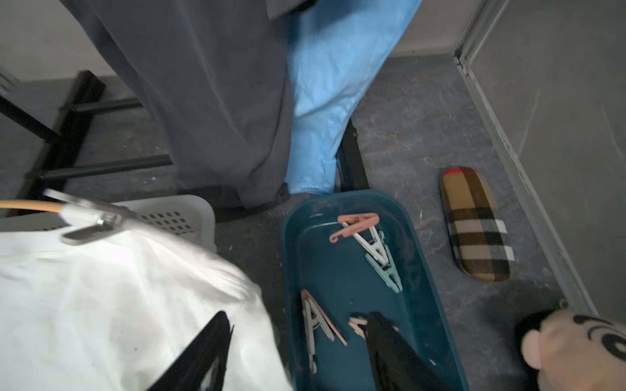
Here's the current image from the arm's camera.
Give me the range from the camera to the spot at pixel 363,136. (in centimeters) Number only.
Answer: 42.0
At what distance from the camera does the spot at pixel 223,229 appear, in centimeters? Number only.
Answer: 35.2
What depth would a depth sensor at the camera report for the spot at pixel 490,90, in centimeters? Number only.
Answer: 48.8
